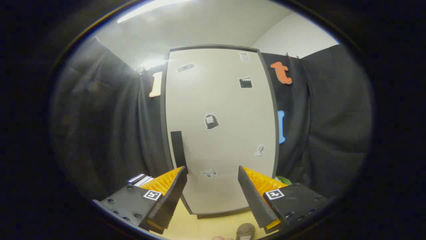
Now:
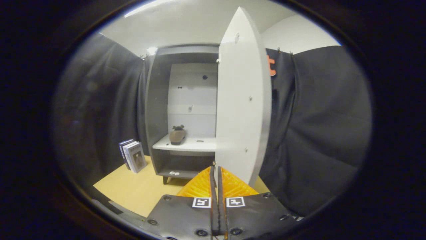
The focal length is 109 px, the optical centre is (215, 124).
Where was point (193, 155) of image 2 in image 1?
hidden
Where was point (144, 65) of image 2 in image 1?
[142, 85]
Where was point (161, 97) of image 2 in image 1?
hidden
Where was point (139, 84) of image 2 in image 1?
[140, 106]
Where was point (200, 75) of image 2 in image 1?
hidden
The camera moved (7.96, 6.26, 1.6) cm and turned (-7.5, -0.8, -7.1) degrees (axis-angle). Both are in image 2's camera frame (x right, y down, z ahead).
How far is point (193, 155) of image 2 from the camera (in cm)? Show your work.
Same point in image 1: hidden, so can't triangulate
Estimated depth ≈ 78.2 cm
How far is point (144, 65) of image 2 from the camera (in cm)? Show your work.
Same point in image 1: (142, 85)
Lens distortion: too large to triangulate
Estimated depth ≈ 82.3 cm
